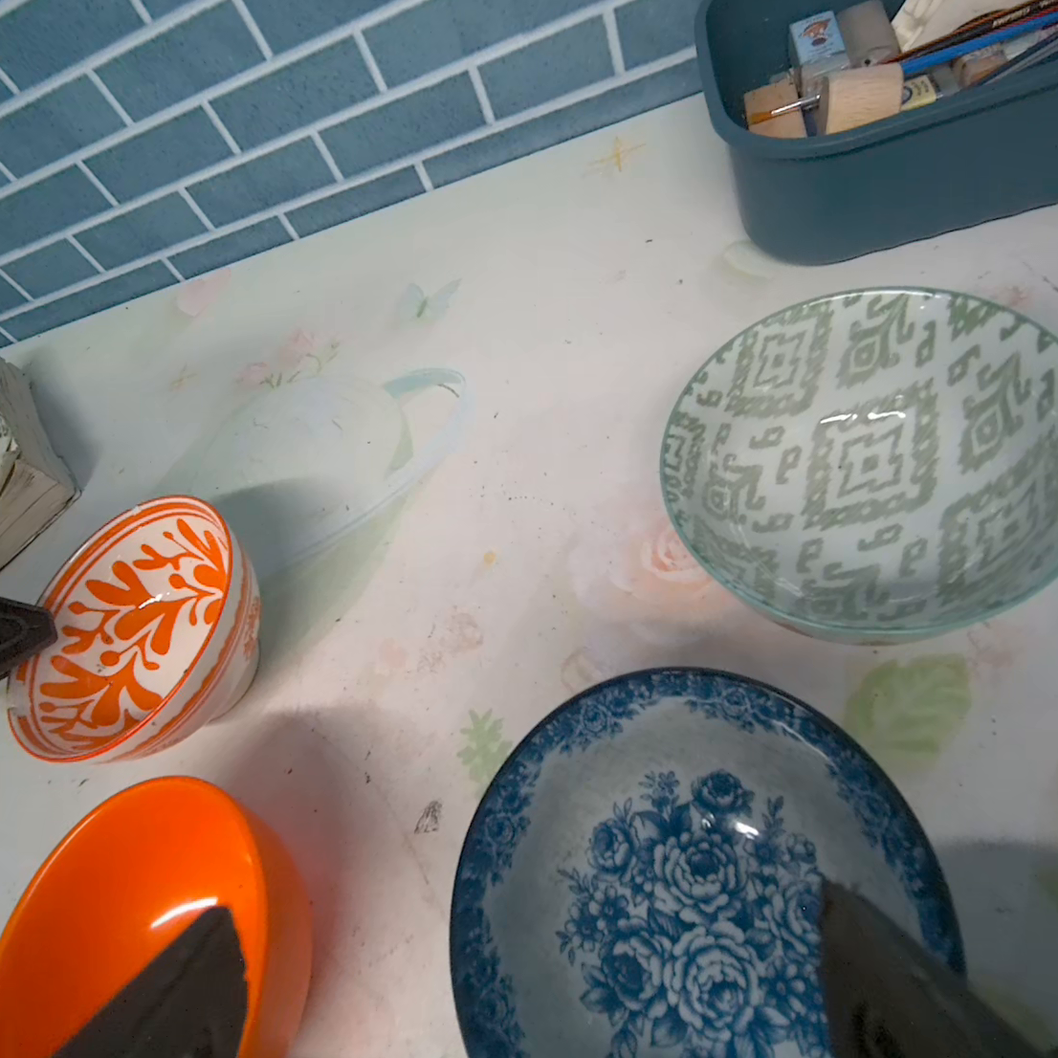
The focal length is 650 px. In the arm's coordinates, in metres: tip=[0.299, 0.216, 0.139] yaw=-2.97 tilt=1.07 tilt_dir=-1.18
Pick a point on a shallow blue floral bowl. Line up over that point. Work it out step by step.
Shallow blue floral bowl: at (682, 803)
Spot straight below the gripper: (669, 961)
Gap right in the image ~ 0.010 m
Gap up in the image ~ 0.040 m
Image right, in the arm's axes = (cos(yaw), sin(yaw)) = (cos(-2.97), sin(-2.97)) = (-0.985, -0.171)
Image up, in the arm's axes = (-sin(yaw), cos(yaw)) = (0.171, -0.985)
Move = gap right * image right + gap up * image up = 0.010 * (-0.985, -0.171) + 0.040 * (0.171, -0.985) = (-0.003, -0.041) m
New position = tip + move = (0.299, 0.216) + (-0.003, -0.041) = (0.296, 0.175) m
Length of the move = sqrt((-0.003)**2 + (-0.041)**2) = 0.041 m
Already lined up (within 0.02 m)? 0.041 >= 0.02, so no
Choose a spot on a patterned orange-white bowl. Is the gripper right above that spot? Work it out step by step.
Patterned orange-white bowl: at (146, 667)
Spot straight below the gripper: (669, 961)
Gap right in the image ~ -0.221 m
Gap up in the image ~ 0.109 m
Image right, in the arm's axes = (cos(yaw), sin(yaw)) = (cos(-2.97), sin(-2.97)) = (-0.985, -0.171)
Image up, in the arm's axes = (-sin(yaw), cos(yaw)) = (0.171, -0.985)
Move = gap right * image right + gap up * image up = -0.221 * (-0.985, -0.171) + 0.109 * (0.171, -0.985) = (0.236, -0.070) m
New position = tip + move = (0.299, 0.216) + (0.236, -0.070) = (0.535, 0.146) m
Length of the move = sqrt(0.236**2 + (-0.070)**2) = 0.246 m
Lined up (within 0.02 m)? 0.246 >= 0.02, so no
